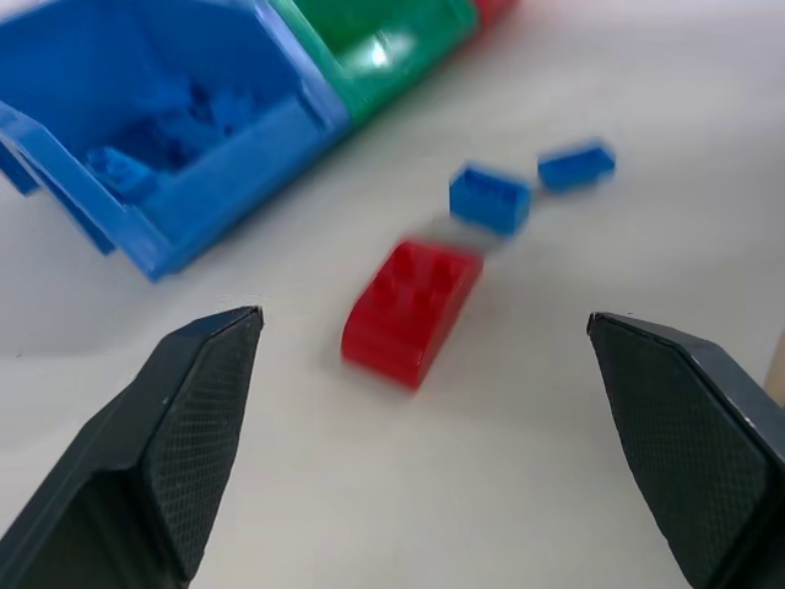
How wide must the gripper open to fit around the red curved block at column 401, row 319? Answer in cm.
3.4
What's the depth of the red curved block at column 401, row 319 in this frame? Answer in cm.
17.5
